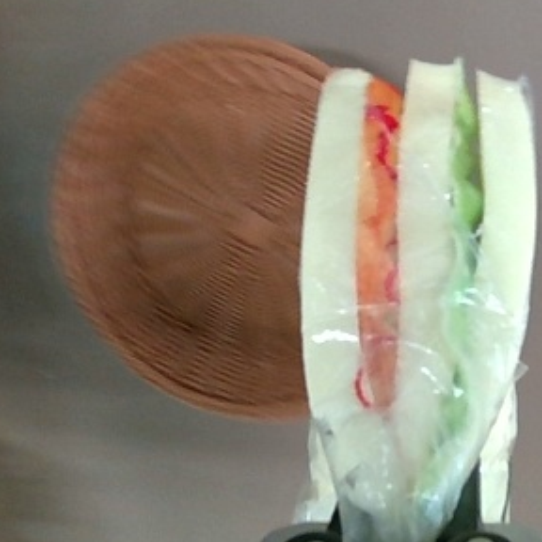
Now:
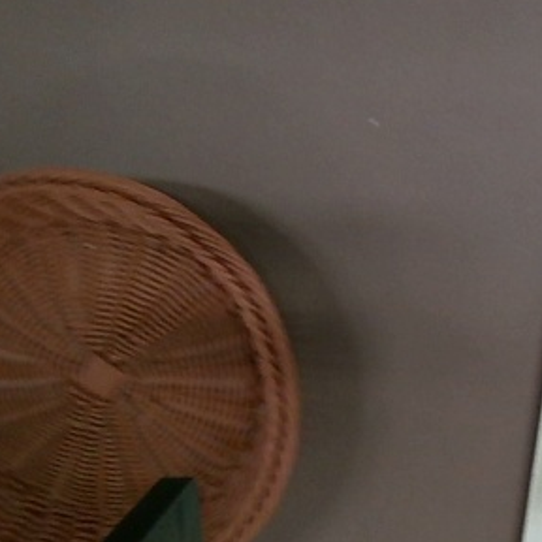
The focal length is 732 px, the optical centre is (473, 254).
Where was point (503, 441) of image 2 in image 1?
out of view
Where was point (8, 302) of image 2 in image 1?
[169, 165]
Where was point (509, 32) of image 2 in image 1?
out of view
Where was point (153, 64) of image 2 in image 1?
out of view
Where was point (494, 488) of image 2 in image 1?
out of view
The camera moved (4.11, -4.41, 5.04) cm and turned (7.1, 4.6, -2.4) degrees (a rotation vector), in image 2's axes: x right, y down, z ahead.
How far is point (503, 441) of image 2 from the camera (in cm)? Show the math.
In image 1: out of view, so can't triangulate
Depth by eye ~ 52.2 cm
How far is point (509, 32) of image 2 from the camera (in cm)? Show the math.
In image 1: out of view, so can't triangulate
Depth by eye ~ 47.5 cm
